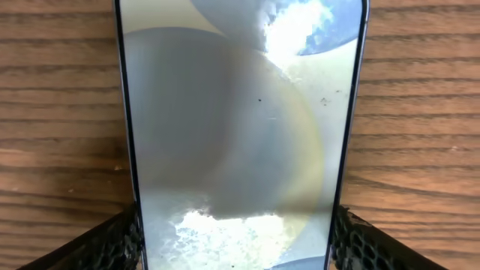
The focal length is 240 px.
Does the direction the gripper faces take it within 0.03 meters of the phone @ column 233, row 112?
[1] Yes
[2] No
[2] No
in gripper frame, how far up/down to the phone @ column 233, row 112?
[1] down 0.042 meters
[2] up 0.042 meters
[2] up 0.042 meters
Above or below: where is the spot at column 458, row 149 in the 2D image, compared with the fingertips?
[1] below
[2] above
[2] above
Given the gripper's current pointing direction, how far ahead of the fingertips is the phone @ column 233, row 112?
0.008 meters.
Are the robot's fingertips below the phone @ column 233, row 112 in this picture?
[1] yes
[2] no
[1] yes
